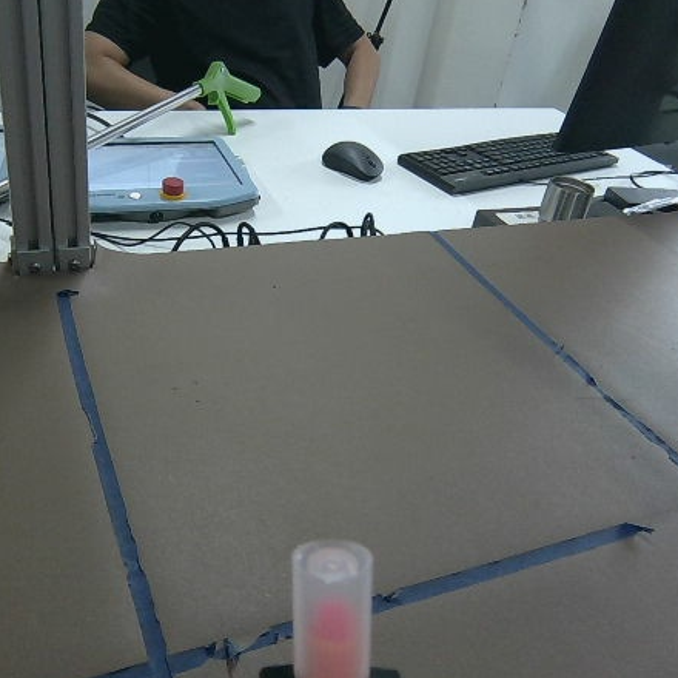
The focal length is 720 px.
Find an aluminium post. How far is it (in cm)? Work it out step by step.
Location: (43, 110)
Edges: (1, 115), (84, 111)
Size in pixels = sqrt((84 - 1)**2 + (115 - 111)**2) = 83 px
Actual size ~ 6.0 cm
Depth = focal length * actual size / size in pixels = 720 * 6.0 / 83 = 52.0 cm
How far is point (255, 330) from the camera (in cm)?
59.8
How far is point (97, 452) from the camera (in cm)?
46.4
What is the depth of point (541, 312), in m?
0.68
